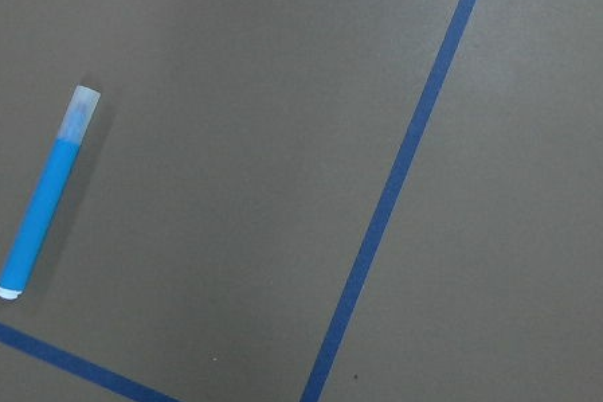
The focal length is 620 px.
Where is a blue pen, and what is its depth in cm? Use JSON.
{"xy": [15, 276], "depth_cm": 36.4}
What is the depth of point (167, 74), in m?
0.399
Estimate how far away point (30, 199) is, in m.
0.382
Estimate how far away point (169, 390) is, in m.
0.367
